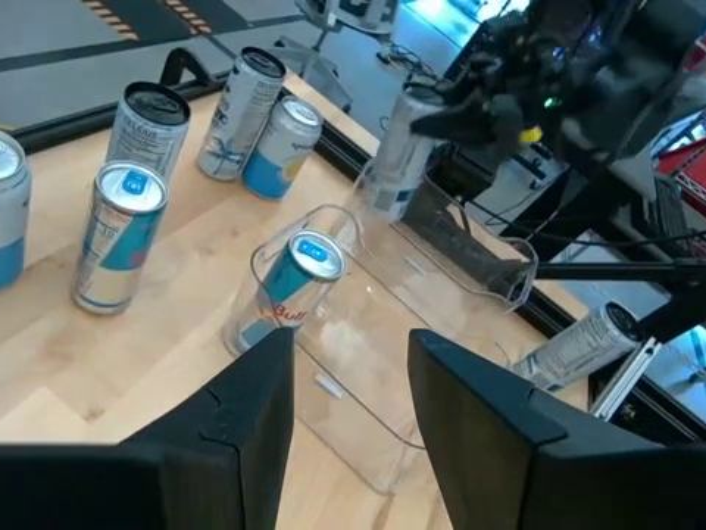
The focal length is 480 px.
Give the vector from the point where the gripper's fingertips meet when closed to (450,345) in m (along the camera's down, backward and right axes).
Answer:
(-0.004, 0.013, 0.019)

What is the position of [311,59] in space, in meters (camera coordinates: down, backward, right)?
(-1.290, -2.986, -0.268)

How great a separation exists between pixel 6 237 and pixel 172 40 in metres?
2.69

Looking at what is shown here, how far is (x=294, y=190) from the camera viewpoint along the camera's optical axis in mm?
676

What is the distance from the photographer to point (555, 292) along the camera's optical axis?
0.91 m

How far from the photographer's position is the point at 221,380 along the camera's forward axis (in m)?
0.07

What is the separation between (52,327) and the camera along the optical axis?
1.212 feet

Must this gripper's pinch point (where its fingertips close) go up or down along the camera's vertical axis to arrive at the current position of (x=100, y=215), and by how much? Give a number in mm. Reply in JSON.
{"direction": "up", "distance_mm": 56}

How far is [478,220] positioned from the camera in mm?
765

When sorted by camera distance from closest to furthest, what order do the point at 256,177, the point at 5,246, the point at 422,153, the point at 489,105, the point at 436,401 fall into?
the point at 436,401 < the point at 5,246 < the point at 489,105 < the point at 422,153 < the point at 256,177

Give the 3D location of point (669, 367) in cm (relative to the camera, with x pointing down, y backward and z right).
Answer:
(70.5, -344.9, 216.9)

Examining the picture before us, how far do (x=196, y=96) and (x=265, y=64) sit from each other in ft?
0.71

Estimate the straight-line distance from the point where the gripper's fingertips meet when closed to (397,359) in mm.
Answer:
472

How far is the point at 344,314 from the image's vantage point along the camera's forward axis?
0.57 metres

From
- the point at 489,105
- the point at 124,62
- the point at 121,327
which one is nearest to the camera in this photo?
the point at 121,327

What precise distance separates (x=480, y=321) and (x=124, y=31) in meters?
2.53

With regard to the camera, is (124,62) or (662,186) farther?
(124,62)

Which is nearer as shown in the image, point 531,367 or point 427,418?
point 427,418

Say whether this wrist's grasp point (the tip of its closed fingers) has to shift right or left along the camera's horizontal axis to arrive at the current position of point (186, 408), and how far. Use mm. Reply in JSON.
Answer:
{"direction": "left", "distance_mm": 24}

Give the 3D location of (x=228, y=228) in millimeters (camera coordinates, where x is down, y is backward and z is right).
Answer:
(-43, -555, -148)

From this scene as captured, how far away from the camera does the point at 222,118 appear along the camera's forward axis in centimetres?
54.2

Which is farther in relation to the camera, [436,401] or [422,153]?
[422,153]

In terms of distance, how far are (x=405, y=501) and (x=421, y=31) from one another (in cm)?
489.6

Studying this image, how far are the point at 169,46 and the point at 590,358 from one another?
104.97 inches

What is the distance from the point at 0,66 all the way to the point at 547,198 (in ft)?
6.74

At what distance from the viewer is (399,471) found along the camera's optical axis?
1.535 ft

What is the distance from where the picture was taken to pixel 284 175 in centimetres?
60.1
